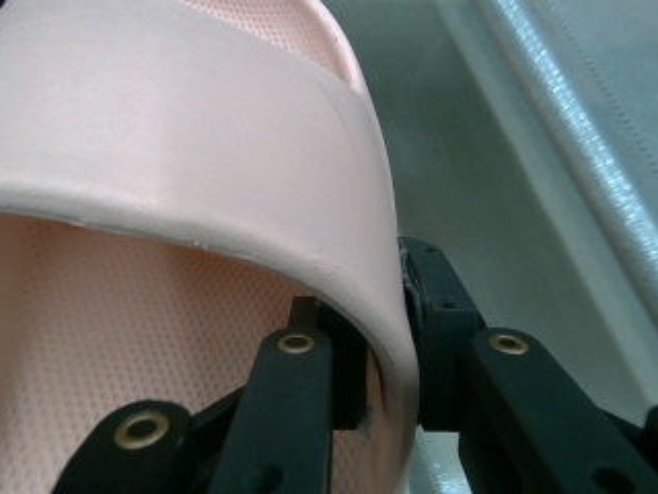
Q1. So is the surface at 560,254 further from the camera than 0.5 metres, would you say? True or false?
A1. false

Q2. Pick the farther one: the surface at 144,202 or the surface at 642,114.
A2. the surface at 642,114

Q3. How far does the surface at 157,412 lie from the point of view of this shot, in metres?
A3. 0.061 metres

